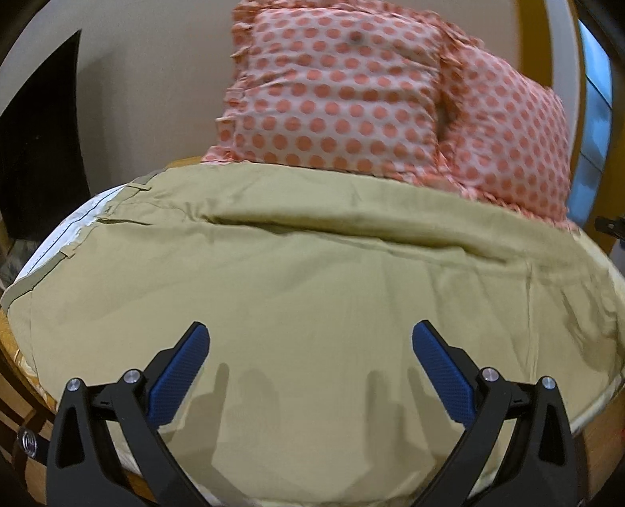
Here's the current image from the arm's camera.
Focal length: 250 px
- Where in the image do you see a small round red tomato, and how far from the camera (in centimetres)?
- There isn't a small round red tomato in this view.
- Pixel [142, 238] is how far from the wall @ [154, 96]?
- 55.3 cm
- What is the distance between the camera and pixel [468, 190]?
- 40.5 cm
